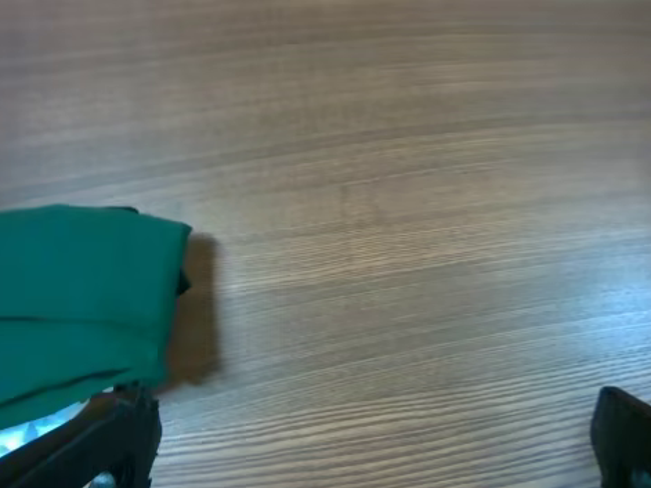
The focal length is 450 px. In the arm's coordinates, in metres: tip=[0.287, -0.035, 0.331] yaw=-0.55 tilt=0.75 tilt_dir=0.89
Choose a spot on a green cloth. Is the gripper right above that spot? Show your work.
Green cloth: pixel (57, 274)
Where the gripper would land: (334, 388)
Error right in the picture ≈ -0.213 m
Error up in the picture ≈ 0.082 m
Picture right, in the arm's axes = (cos(yaw), sin(yaw)) = (cos(-0.55), sin(-0.55)) = (0.853, -0.523)
Picture up, in the arm's axes = (-sin(yaw), cos(yaw)) = (0.523, 0.853)
Move = error right × picture right + error up × picture up = -0.213 × (0.853, -0.523) + 0.082 × (0.523, 0.853) = (-0.139, 0.181) m
Goal = tip + move = (0.287, -0.035) + (-0.139, 0.181) = (0.148, 0.146) m
Length of the move = √((-0.139)² + 0.181²) = 0.228 m
Lined up (within 0.02 m)? 0.228 ≥ 0.02, so no
